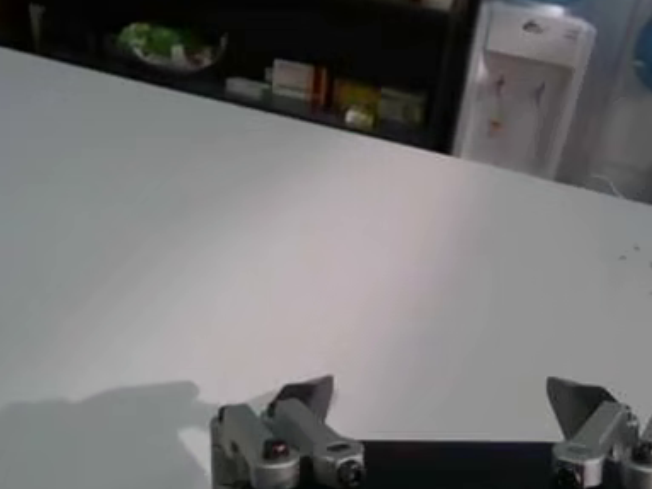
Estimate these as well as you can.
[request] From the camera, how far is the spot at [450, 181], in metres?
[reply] 0.587 m.
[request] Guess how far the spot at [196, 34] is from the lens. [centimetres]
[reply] 206.5 cm.
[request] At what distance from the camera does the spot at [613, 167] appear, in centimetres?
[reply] 174.9 cm.
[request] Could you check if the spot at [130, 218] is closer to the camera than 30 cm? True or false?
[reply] False.
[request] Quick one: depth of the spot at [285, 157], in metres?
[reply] 0.599 m.
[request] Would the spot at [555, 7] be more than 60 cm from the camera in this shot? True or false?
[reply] True.
